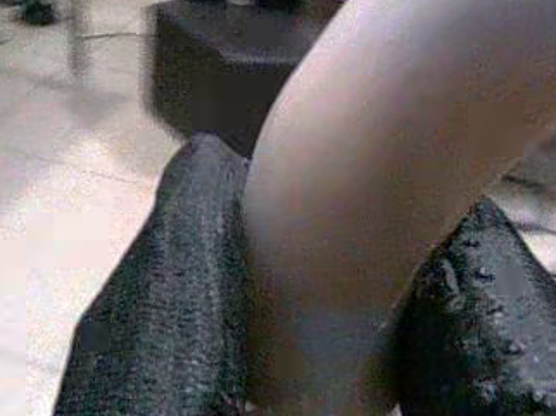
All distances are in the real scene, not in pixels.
- Euclidean point <277, 252>–point <230, 282>: 8 millimeters
- depth reading for point <277, 252>: 74 millimeters
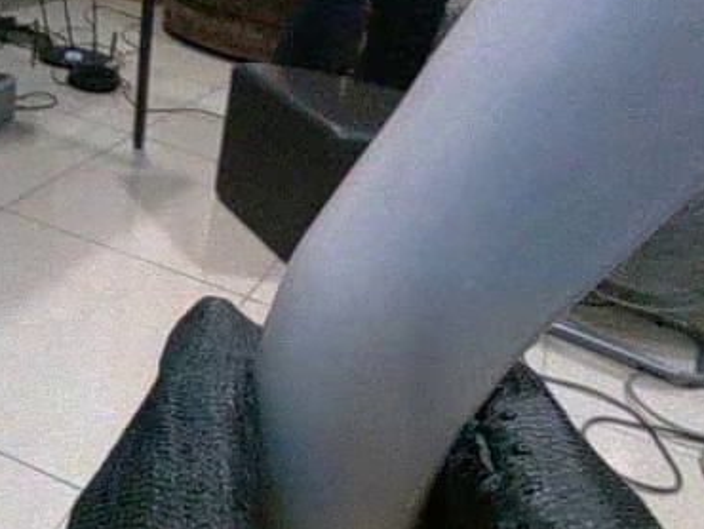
- Euclidean point <516, 92>–point <457, 362>: 22 millimeters
- depth reading for point <449, 381>: 67 millimeters
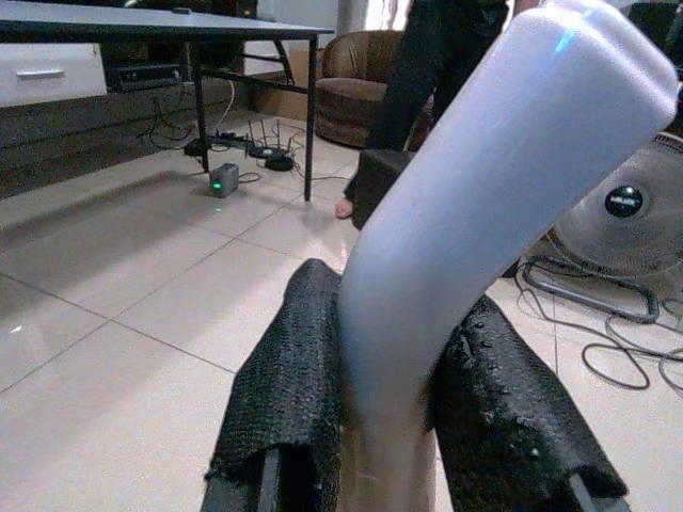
- Euclidean point <415, 494>–point <548, 298>: 1311 millimeters
- depth reading for point <517, 233>: 63 millimeters
